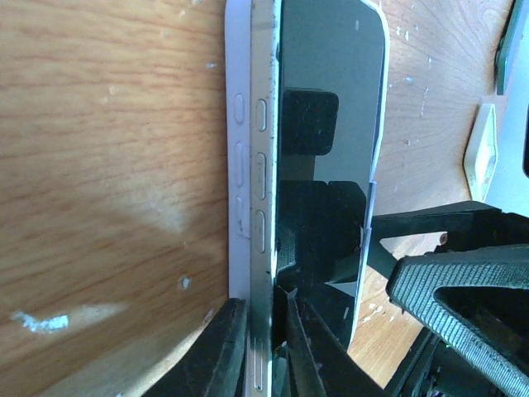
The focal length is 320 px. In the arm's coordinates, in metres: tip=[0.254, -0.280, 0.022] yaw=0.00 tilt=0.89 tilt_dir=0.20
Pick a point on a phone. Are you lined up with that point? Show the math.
Phone: at (307, 61)
Spot straight below the gripper: (266, 317)
Gap right in the picture ≈ 0.011 m
Gap up in the picture ≈ 0.071 m
Picture right, in the arm's axes = (cos(yaw), sin(yaw)) = (cos(0.00), sin(0.00)) = (1.000, 0.000)
Picture up, in the arm's axes = (-sin(yaw), cos(yaw)) = (0.000, 1.000)
Move = gap right × picture right + gap up × picture up = 0.011 × (1.000, 0.000) + 0.071 × (0.000, 1.000) = (0.011, 0.071) m
New position = tip + move = (0.254, -0.280) + (0.011, 0.071) = (0.265, -0.209) m
Distance to move = √(0.011² + 0.071²) = 0.072 m
Lined up (within 0.02 m)? 0.072 ≥ 0.02, so no
